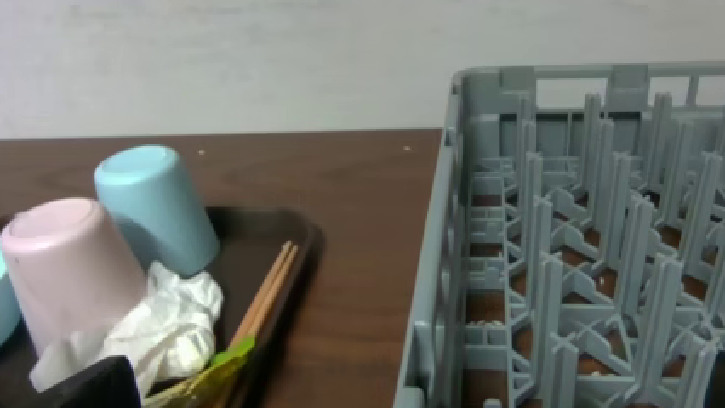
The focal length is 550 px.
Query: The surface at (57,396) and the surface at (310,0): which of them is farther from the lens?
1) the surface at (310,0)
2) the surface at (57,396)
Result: 1
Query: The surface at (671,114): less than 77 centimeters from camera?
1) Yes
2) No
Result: 1
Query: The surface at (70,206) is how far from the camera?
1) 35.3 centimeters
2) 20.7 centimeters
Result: 1
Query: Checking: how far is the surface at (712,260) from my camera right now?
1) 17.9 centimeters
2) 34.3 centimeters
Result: 2
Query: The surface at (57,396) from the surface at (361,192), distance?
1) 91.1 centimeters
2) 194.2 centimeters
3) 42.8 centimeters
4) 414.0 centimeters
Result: 3
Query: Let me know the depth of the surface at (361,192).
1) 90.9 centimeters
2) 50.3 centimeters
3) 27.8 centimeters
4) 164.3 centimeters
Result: 2
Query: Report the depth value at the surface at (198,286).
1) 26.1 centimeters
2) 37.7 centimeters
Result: 2
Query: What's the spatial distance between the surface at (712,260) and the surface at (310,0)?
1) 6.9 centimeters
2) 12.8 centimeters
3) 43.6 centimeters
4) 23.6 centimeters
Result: 3
